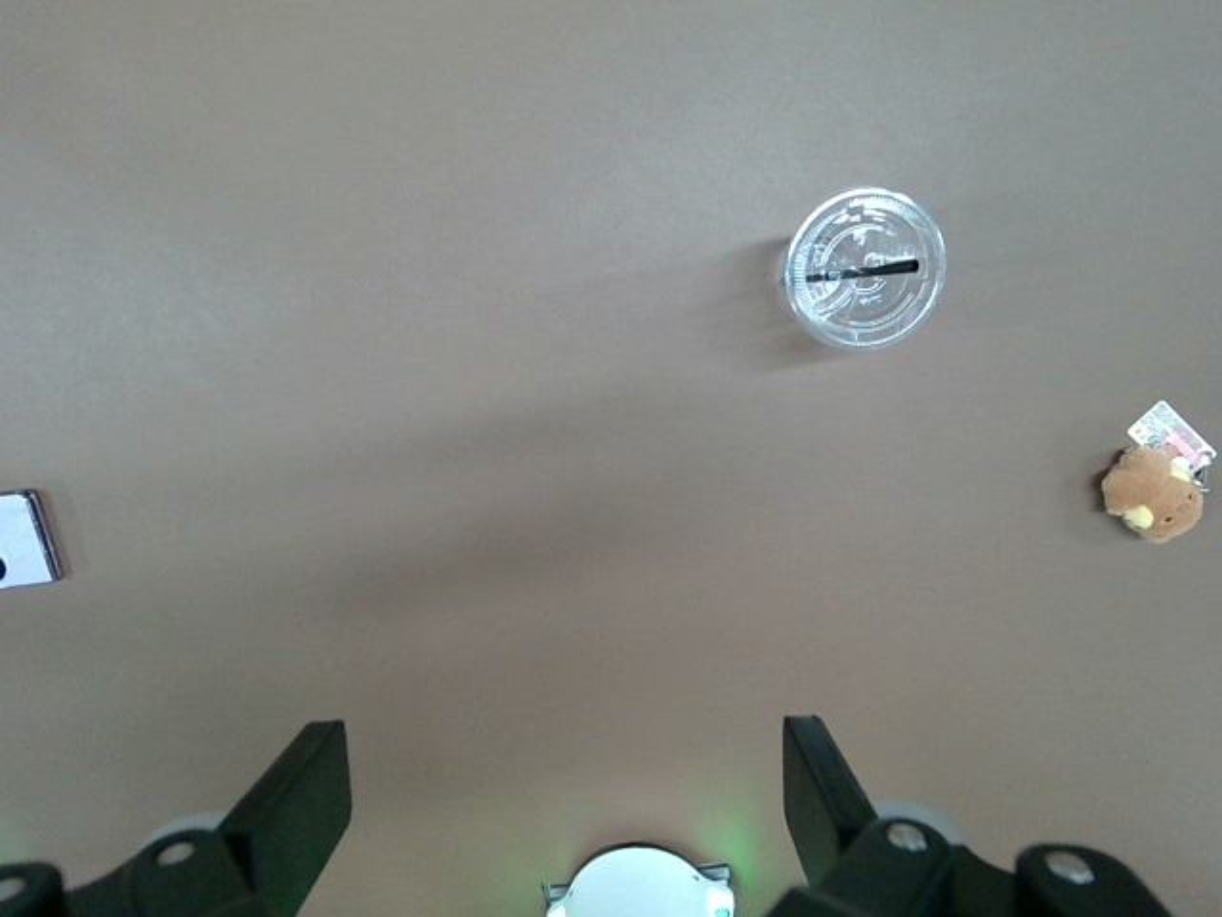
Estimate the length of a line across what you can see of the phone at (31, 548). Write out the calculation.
Real size ≈ 8.7 cm
Edge pixels: (31, 490), (31, 585)
Size in the image = 585 − 490 = 95 px
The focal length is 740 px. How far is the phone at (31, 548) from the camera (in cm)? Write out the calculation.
Depth = focal length × real size / size in the image = 740 × 8.7 / 95 = 67.8 cm
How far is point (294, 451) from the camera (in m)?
0.638
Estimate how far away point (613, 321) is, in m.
0.601
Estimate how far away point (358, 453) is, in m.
0.636
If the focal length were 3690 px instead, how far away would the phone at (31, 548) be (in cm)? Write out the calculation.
Depth = focal length × real size / size in the image = 3690 × 8.7 / 95 = 337.9 cm
